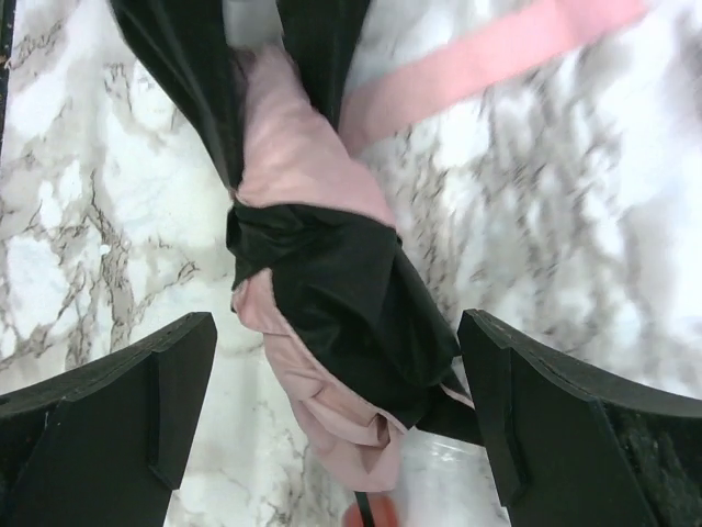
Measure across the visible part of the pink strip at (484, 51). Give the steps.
True size ≈ 2.7 cm
Opposite edges: (475, 32), (497, 80)
Size in pixels = √((497 - 475)² + (80 - 32)²) = 53 px
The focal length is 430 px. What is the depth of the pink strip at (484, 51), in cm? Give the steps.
Depth = focal length × true size / size in pixels = 430 × 2.7 / 53 = 21.9 cm
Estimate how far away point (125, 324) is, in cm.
23.5
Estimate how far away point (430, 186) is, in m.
0.21
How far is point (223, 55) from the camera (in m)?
0.14
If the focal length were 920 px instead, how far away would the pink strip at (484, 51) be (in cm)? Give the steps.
Depth = focal length × true size / size in pixels = 920 × 2.7 / 53 = 46.9 cm
